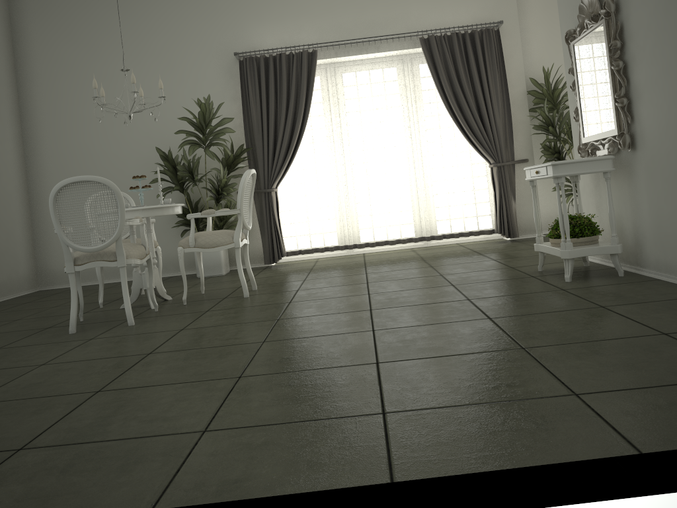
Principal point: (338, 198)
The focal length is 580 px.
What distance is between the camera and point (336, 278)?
5.35 meters

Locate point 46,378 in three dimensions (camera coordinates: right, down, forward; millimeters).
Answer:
(-1419, 871, 2837)

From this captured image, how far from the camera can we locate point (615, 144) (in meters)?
4.00

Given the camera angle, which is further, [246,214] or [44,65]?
[44,65]

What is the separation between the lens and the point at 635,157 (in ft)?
12.5

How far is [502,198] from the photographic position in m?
6.91

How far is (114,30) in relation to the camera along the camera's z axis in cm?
742

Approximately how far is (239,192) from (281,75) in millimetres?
2778

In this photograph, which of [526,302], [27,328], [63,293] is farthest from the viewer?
[63,293]

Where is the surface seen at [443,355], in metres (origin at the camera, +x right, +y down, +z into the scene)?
(0.44, 0.66, 2.47)

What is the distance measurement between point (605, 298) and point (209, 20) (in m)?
5.90

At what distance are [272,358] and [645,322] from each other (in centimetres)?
171

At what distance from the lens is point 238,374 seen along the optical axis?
2.52 metres

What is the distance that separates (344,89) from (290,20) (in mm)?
1119

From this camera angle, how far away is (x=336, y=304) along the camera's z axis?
3.99 m

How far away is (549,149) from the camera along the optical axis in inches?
276

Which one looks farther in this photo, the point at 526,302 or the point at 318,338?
the point at 526,302

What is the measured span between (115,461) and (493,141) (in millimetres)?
5999

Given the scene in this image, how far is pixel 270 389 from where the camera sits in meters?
2.27

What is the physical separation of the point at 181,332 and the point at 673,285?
2.94 m

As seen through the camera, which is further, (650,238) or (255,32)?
(255,32)

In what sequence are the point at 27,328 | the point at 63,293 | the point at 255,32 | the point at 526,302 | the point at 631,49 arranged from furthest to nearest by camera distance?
the point at 255,32 → the point at 63,293 → the point at 27,328 → the point at 631,49 → the point at 526,302

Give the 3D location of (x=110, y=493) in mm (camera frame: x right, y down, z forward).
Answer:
(-599, 771, 1530)
